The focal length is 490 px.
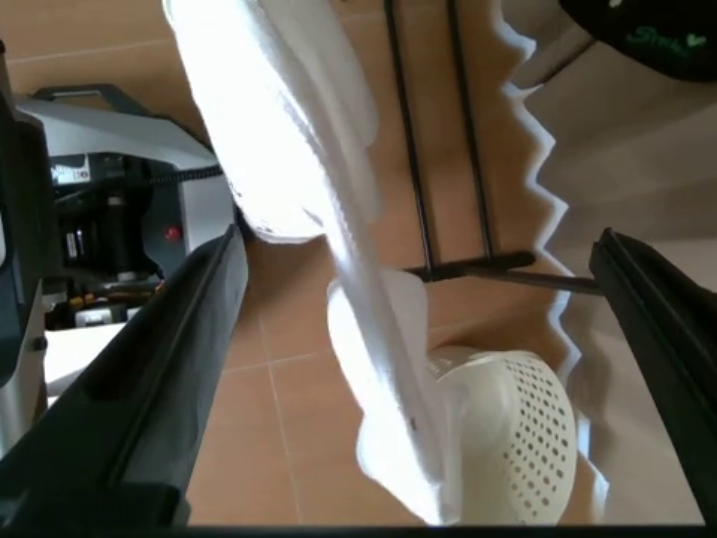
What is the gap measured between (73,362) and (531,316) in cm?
110.0

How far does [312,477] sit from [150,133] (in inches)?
36.07

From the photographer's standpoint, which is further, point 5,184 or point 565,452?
point 565,452

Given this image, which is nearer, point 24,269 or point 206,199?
point 24,269

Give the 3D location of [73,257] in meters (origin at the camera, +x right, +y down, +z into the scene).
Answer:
(-0.540, -0.021, 0.933)

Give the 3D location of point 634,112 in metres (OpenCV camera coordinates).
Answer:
(0.498, -0.282, 0.831)

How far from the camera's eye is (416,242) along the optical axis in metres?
1.271

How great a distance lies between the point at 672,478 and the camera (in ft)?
3.013

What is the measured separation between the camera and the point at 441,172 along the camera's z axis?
4.165 ft

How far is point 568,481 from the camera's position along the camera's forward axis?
0.986m

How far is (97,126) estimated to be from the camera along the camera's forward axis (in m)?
0.935

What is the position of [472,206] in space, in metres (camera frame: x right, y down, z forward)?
(0.310, -0.167, 1.281)

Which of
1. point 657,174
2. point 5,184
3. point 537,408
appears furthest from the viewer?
point 537,408

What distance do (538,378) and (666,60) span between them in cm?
67.2

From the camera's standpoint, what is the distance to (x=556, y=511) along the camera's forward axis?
3.200 ft

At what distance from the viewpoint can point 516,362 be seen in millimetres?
1141

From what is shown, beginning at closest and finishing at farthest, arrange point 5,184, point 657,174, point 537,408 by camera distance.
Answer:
point 5,184 < point 657,174 < point 537,408

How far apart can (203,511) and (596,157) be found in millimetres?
1255

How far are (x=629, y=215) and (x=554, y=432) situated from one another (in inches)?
19.77

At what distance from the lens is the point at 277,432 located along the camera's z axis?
1.250 metres

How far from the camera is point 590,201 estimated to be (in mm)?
1096

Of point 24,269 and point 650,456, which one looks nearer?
point 24,269

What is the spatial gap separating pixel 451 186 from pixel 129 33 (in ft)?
2.813
